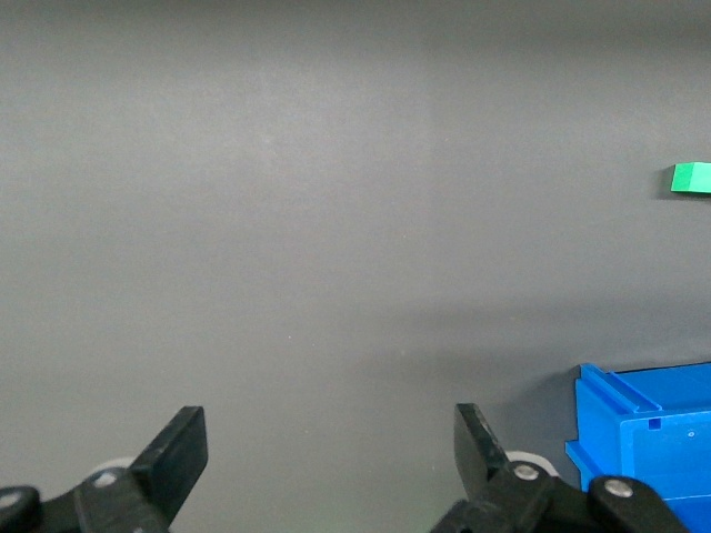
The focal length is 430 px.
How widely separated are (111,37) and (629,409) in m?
0.77

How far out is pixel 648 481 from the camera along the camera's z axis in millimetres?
616

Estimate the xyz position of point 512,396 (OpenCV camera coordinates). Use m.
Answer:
(0.218, 0.178, 0.608)

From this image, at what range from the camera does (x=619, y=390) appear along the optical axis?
522 mm

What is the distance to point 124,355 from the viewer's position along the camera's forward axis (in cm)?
61.5

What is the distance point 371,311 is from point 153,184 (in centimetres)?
34.0

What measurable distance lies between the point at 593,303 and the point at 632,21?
0.36 metres

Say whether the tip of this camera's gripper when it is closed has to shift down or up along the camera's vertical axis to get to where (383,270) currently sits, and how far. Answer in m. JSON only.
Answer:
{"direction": "up", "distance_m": 0.063}

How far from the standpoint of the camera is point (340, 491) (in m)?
0.64

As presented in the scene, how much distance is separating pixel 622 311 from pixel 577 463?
8.55 inches

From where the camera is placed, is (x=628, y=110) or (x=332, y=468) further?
(x=332, y=468)

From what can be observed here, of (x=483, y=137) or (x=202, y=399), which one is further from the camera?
(x=202, y=399)

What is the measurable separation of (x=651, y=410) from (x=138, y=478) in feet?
1.74

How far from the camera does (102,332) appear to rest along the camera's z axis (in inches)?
24.01

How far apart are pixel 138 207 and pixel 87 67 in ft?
0.62

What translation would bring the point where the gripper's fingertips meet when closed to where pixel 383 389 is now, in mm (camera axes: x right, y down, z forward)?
(46, 105, 447)

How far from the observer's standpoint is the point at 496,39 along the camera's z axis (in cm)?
53.4

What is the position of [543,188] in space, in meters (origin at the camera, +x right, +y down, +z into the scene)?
(0.242, -0.109, 0.561)

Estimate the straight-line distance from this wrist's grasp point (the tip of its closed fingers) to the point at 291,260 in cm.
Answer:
43.7

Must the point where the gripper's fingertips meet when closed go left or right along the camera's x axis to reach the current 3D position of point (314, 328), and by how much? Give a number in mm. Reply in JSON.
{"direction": "left", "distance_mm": 51}

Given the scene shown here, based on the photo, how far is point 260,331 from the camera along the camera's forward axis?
0.60 metres

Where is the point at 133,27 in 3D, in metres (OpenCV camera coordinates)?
(-0.287, -0.312, 0.544)

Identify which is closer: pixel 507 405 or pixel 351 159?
pixel 351 159

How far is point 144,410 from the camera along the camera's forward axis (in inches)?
24.67

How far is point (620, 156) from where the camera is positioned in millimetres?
552
